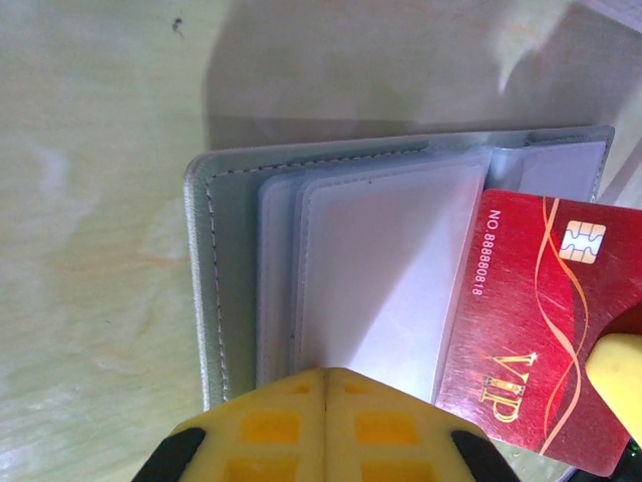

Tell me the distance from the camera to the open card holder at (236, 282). approx. 7.7 centimetres
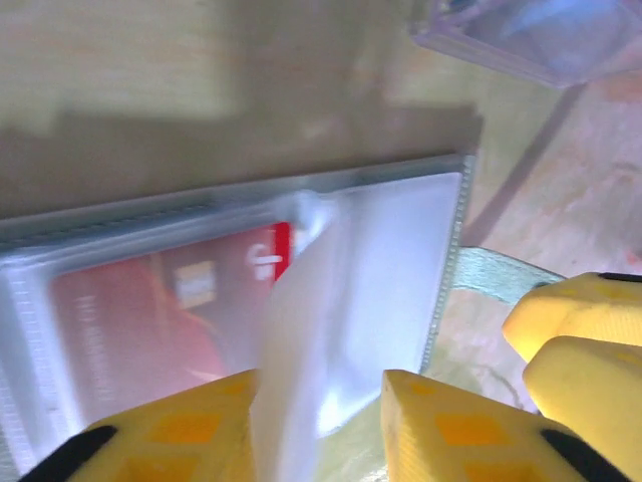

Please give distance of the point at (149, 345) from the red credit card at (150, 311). approx. 0.9 centimetres
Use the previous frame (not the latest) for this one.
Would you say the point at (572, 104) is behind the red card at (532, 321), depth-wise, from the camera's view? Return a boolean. true
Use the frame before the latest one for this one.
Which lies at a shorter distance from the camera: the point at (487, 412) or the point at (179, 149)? the point at (179, 149)
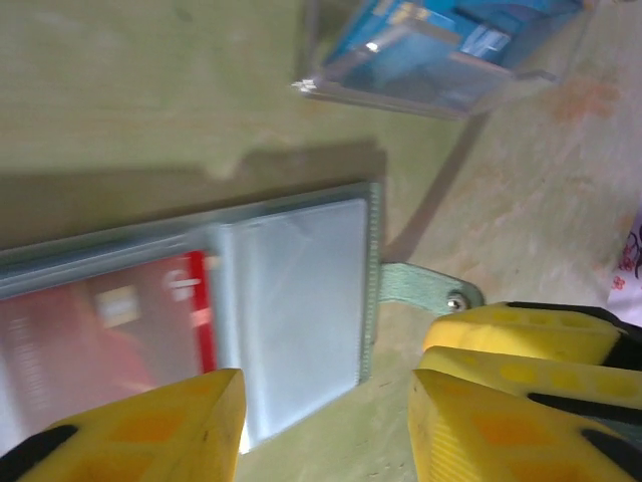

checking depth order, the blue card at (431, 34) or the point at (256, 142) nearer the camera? the blue card at (431, 34)
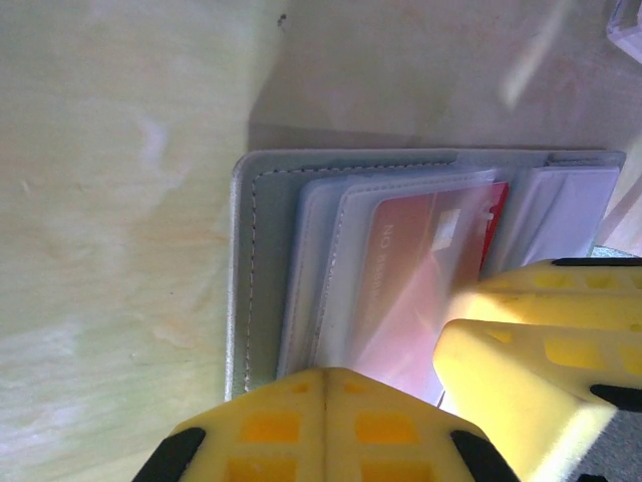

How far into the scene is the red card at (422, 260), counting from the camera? approx. 9.5 centimetres
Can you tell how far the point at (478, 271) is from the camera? approx. 11.6 centimetres
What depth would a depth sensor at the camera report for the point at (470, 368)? approx. 9.3 centimetres
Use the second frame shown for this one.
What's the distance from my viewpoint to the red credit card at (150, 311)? approx. 8.3 centimetres
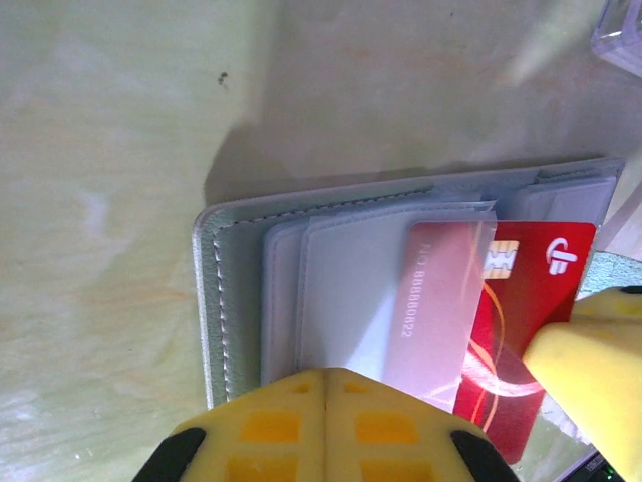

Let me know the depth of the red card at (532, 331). approx. 11.3 centimetres
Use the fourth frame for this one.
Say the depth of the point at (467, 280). approx. 11.4 centimetres
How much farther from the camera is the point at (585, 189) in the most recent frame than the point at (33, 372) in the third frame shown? 3.2 centimetres
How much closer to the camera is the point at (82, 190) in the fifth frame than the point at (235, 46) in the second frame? 2.5 centimetres
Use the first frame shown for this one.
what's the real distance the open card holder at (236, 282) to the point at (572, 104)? approx. 12.7 centimetres
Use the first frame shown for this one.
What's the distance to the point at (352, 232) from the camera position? approx. 8.1 centimetres
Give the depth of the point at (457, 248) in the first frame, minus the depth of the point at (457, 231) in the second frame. -4.4 centimetres
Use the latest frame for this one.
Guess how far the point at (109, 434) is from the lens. approx. 7.7 centimetres
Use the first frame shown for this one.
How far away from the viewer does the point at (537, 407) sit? approx. 11.6 centimetres
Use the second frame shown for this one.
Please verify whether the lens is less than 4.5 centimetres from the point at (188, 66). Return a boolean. false
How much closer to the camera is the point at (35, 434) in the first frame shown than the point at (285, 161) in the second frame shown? 3.2 centimetres
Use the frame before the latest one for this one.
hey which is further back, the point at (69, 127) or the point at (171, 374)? the point at (171, 374)
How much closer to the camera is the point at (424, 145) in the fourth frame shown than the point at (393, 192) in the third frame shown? 9.0 centimetres
